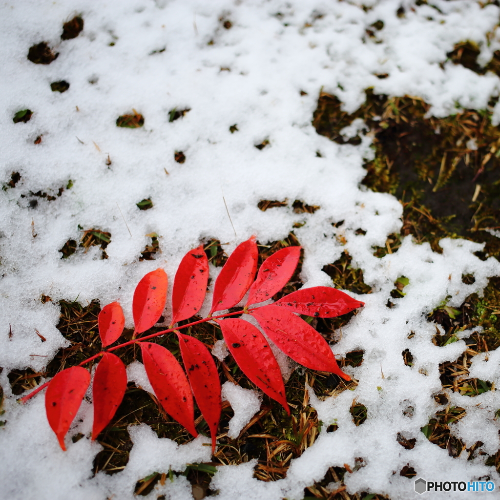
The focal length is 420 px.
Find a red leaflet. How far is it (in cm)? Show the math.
Position in the image: (203, 380)
Opposite edges: (189, 335), (213, 452)
Span in the image = sqrt((213 - 189)^2 + (452 - 335)^2) = 119 px
Physical span: about 5.9 cm
Distance from the camera = focal length * physical span / span in the image = 420 * 5.9 / 119 = 20.8 cm
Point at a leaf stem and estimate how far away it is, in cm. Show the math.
Position in the image: (140, 339)
Opposite edges: (20, 399), (256, 307)
Span in the image = sqrt((256 - 20)^2 + (399 - 307)^2) = 253 px
Physical span: about 12.8 cm
Distance from the camera = focal length * physical span / span in the image = 420 * 12.8 / 253 = 21.2 cm
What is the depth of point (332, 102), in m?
0.29
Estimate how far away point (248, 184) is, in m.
0.27
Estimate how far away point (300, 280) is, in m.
0.25
